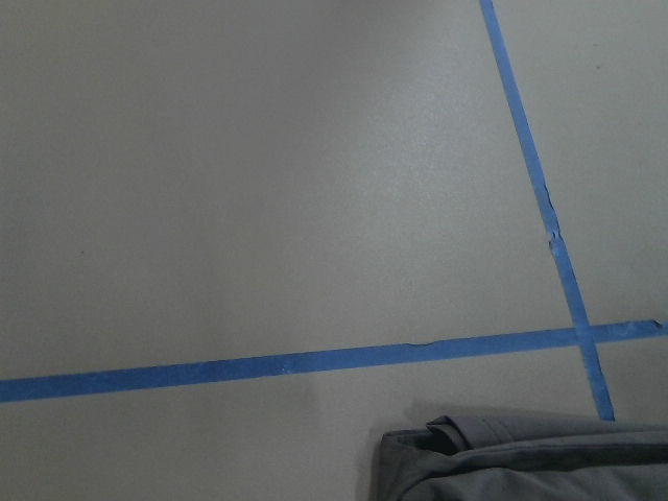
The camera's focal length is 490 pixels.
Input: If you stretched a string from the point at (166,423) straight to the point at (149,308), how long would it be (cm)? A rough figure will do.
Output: 6
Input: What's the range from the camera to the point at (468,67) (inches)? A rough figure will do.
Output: 13
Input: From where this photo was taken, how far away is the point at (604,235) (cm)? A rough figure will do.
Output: 30
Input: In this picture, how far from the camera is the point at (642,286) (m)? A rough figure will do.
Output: 0.29
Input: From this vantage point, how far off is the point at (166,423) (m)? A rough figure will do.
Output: 0.23
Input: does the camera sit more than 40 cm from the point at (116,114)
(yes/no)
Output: no
